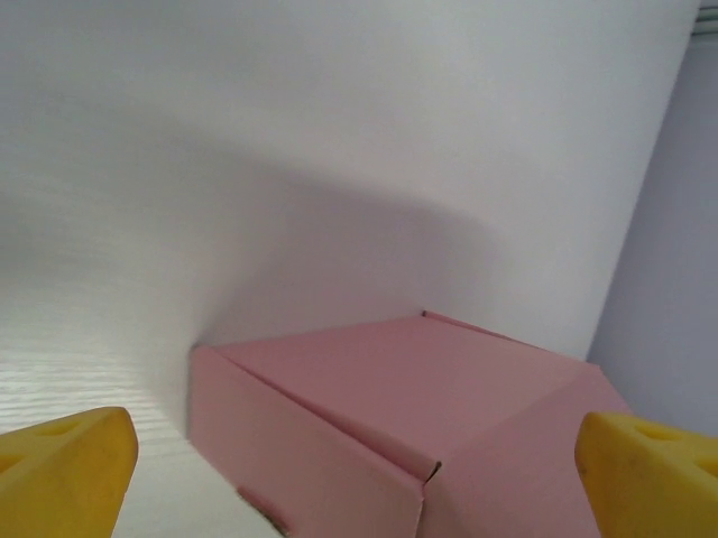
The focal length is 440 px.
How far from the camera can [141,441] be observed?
0.506 ft

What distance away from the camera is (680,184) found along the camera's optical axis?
2.184ft

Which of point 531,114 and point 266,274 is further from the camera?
point 531,114

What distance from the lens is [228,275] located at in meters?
0.168

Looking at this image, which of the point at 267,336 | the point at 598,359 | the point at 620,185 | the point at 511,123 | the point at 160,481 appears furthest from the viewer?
the point at 598,359

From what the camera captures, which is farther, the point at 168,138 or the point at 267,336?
the point at 267,336

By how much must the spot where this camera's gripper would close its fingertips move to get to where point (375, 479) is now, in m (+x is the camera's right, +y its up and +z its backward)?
(0.003, -0.016, -0.013)

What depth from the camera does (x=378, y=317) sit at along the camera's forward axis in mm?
248

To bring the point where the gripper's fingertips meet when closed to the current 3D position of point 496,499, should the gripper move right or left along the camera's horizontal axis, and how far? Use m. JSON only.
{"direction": "right", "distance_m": 0.030}

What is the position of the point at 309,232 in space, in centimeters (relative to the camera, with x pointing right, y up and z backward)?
(-2.0, 1.6, -19.4)

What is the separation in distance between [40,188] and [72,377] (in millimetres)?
56

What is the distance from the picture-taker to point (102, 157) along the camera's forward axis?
127mm

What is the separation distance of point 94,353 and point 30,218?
0.045m

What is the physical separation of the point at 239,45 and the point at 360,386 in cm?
12.3

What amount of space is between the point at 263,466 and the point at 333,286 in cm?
9.5

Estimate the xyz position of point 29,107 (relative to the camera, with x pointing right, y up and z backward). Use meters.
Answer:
(-0.084, 0.042, -0.112)

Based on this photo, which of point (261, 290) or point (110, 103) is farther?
point (261, 290)

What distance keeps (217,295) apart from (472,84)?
197 millimetres

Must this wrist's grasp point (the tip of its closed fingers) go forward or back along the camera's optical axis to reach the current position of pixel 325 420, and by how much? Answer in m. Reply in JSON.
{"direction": "forward", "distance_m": 0.031}

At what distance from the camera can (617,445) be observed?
0.265ft

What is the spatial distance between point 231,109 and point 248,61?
18mm

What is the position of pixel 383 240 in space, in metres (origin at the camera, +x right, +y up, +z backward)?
(0.015, 0.015, -0.234)

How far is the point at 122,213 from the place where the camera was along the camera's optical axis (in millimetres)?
135

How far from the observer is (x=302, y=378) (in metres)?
0.146

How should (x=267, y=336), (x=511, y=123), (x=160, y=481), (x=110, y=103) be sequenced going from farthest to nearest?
(x=511, y=123) → (x=267, y=336) → (x=160, y=481) → (x=110, y=103)

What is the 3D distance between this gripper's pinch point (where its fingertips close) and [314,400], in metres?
0.039

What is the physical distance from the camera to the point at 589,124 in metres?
0.425
